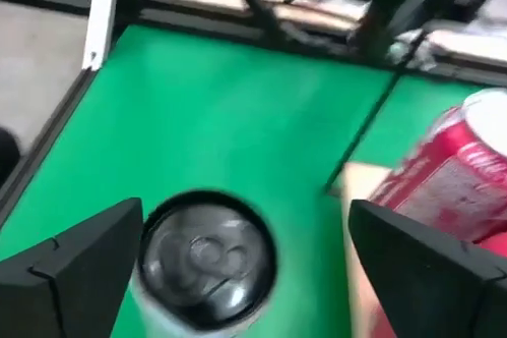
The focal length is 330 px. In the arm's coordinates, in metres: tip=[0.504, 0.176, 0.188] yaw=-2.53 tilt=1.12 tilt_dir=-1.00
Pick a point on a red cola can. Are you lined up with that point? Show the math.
Red cola can: at (462, 184)
Where the gripper would land if it went straight down: (240, 243)
Gap right in the image ≈ 0.120 m
Gap up in the image ≈ 0.046 m
Image right, in the arm's axes = (cos(yaw), sin(yaw)) = (cos(-2.53), sin(-2.53)) = (-0.819, -0.574)
Image up, in the arm's axes = (-sin(yaw), cos(yaw)) = (0.574, -0.819)
Move = gap right * image right + gap up * image up = 0.120 * (-0.819, -0.574) + 0.046 * (0.574, -0.819) = (-0.072, -0.107) m
Goal = tip + move = (0.504, 0.176) + (-0.072, -0.107) = (0.432, 0.069) m
Distance to move = sqrt((-0.072)^2 + (-0.107)^2) = 0.129 m
Lined up (within 0.02 m)? 0.129 >= 0.02, so no
